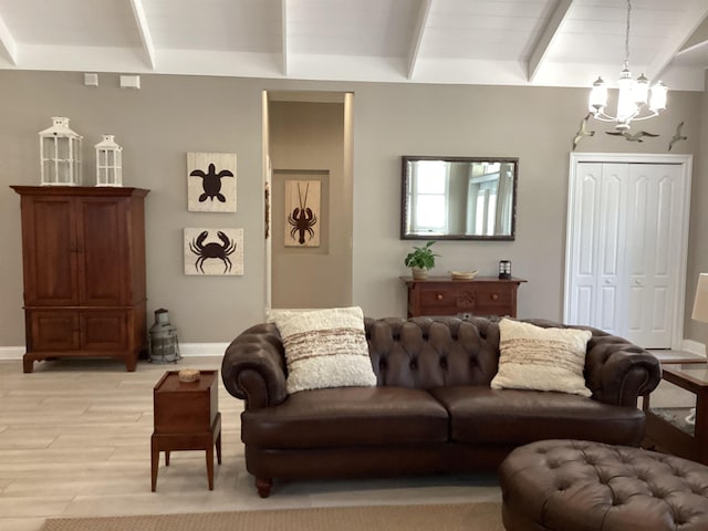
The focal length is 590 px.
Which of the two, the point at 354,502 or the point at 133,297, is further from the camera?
the point at 133,297

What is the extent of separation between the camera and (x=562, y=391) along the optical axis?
3225 millimetres

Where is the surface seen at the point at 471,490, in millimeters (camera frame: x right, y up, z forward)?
(617, -1178, 3086)

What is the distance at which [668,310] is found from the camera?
20.8ft

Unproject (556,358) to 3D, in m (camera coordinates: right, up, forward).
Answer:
(1.14, -0.53, 3.31)

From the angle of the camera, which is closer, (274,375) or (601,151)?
(274,375)

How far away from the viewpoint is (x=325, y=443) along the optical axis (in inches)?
116

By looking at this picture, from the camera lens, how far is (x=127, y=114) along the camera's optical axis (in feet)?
18.7

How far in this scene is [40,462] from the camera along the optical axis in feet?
11.1

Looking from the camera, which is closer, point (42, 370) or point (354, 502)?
point (354, 502)

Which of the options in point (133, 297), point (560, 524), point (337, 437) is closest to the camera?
point (560, 524)

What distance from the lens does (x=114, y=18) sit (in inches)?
206

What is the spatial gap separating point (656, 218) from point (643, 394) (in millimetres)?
3731

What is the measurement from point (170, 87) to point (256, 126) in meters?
0.88

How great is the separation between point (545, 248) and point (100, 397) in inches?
174

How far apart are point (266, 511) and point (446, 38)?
4.50m

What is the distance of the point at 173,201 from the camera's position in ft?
19.0

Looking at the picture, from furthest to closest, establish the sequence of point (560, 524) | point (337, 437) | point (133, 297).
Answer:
1. point (133, 297)
2. point (337, 437)
3. point (560, 524)

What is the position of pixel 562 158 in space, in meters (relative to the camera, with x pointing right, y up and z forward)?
(2.14, 1.10, 6.05)

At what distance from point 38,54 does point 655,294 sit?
6667 mm

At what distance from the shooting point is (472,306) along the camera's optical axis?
5609 mm

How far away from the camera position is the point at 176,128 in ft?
18.9

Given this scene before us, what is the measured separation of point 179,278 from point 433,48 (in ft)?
11.0
